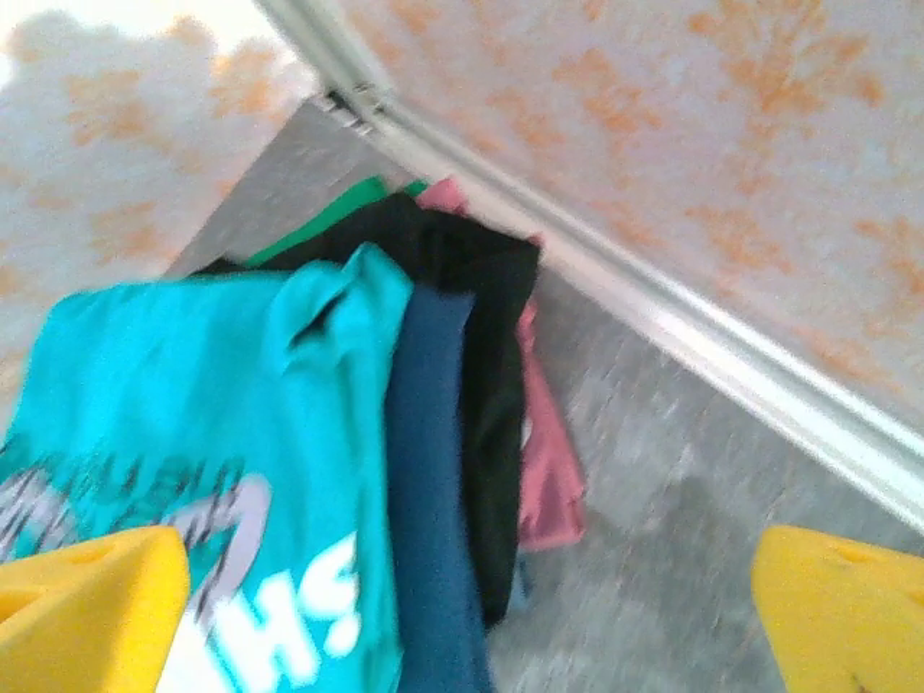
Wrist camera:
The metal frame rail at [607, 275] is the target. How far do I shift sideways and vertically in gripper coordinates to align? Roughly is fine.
Aligning the claw with the metal frame rail at [607, 275] in gripper coordinates takes 9 cm to the right and 4 cm down.
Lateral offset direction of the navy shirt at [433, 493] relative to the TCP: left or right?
From what I can see, left.
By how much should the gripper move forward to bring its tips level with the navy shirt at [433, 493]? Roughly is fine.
Approx. 9 cm.
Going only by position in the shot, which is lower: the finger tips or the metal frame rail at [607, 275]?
In the shot, the finger tips appear lower than the metal frame rail at [607, 275].
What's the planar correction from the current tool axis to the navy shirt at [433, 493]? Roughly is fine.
Aligning the claw with the navy shirt at [433, 493] in the end effector's frame takes 1 cm to the left and 6 cm down.
